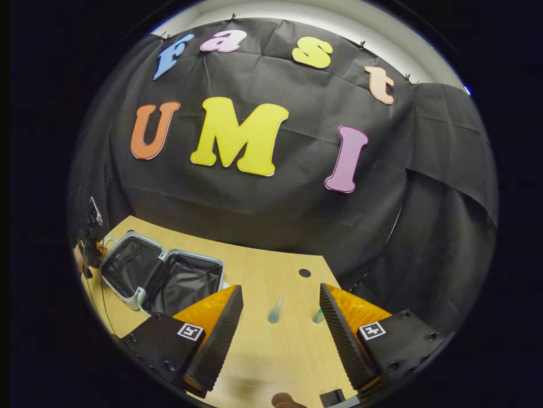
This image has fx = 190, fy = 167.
How far away does point (371, 113) sit from the point where this was shot? Round it. Answer in a sentence. From where the picture was taken, point (371, 113) is about 0.67 meters away.
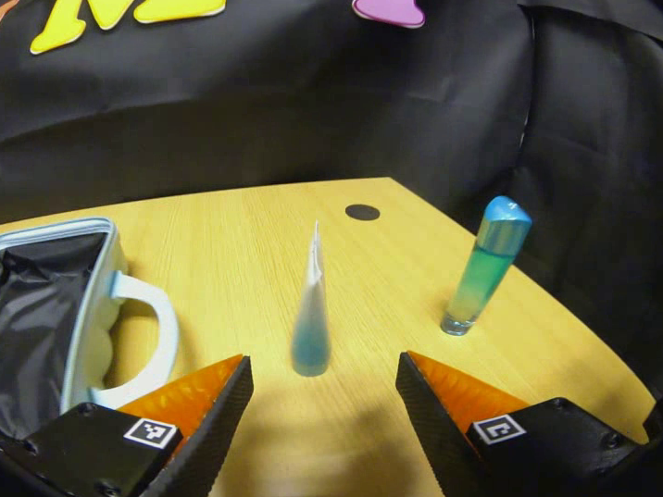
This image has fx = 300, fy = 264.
How far away does point (484, 234) sit from the point where this was shot? Round it. Answer in a sentence. From where the picture was taken, point (484, 234) is about 0.19 meters away.
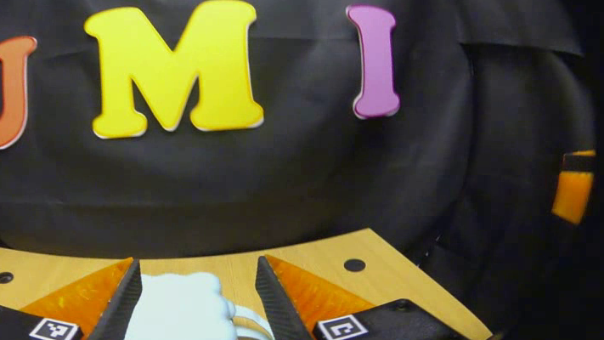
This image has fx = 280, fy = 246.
How far away does point (358, 19) sit from the point where this was shot? Round it. Answer in a sentence. From where the picture was taken, point (358, 19) is about 0.54 meters away.
